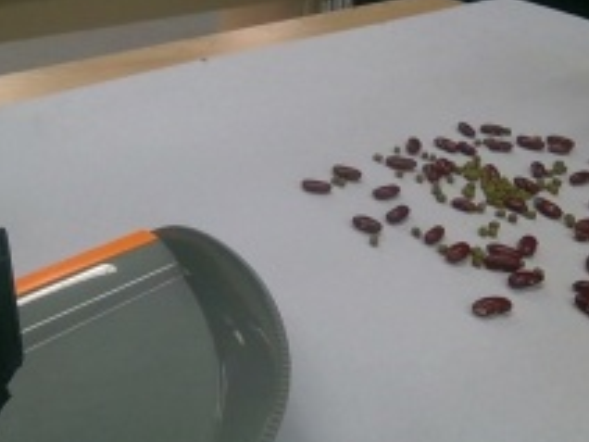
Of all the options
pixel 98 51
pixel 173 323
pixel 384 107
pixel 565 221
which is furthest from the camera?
pixel 98 51

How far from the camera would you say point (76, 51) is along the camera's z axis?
1.540 m

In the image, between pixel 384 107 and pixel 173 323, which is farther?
pixel 384 107

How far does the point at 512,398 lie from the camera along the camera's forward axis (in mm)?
224

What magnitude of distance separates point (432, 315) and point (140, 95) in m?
0.263

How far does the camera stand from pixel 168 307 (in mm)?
241

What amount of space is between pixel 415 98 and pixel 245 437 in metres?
0.327

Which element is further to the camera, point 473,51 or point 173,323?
point 473,51

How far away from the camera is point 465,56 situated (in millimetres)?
527

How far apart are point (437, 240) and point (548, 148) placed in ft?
0.469

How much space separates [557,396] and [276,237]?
13.7cm

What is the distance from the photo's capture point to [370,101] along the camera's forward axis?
1.435 ft

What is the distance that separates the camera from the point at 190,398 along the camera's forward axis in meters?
0.209

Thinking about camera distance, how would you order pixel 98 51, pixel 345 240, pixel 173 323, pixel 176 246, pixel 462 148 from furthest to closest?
1. pixel 98 51
2. pixel 462 148
3. pixel 345 240
4. pixel 176 246
5. pixel 173 323

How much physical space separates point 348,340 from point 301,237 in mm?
69

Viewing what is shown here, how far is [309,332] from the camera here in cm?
24.4

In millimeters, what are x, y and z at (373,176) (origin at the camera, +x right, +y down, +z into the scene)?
(44, -25, 350)

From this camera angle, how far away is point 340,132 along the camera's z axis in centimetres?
39.3

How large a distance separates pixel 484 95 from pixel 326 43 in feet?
0.486

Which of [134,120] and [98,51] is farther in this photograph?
[98,51]

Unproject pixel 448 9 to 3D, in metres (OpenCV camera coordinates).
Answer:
(0.160, -0.221, 0.651)

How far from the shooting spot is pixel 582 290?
0.276 metres

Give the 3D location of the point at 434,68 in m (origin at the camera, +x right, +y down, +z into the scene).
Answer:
(0.113, -0.124, 0.502)
